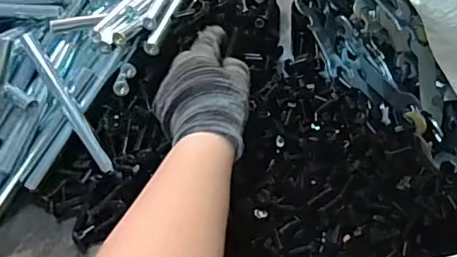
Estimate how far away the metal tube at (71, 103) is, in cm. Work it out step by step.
Edges: (23, 34), (110, 172)
Actual size ≈ 16.5 cm
Size in the image = sqrt((110 - 23)^2 + (172 - 34)^2) = 163 px
Focal length ≈ 510 px
Depth = focal length * actual size / size in the image = 510 * 16.5 / 163 = 51.6 cm
